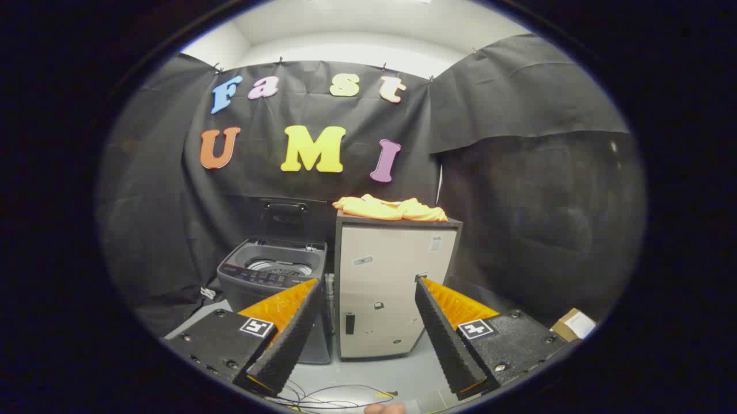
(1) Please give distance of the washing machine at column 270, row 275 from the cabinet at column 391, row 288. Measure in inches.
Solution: Estimated: 15.7 in.
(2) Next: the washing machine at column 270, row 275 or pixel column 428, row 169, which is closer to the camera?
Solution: The washing machine at column 270, row 275 is closer.
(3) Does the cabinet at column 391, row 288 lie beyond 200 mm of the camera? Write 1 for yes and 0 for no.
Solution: 1
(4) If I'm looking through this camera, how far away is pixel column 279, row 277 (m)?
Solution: 0.499 m from the camera.
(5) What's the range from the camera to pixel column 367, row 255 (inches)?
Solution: About 20.2 in.
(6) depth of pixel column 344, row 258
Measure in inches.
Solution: That's 19.8 in.
